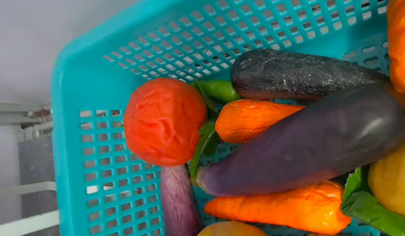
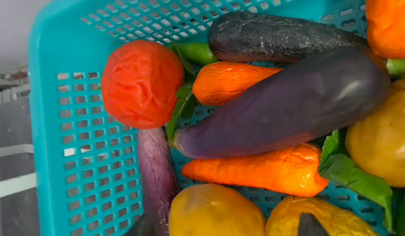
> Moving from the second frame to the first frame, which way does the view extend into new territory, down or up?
Up
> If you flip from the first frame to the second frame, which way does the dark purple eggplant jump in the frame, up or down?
Up
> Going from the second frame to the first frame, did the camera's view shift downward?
No
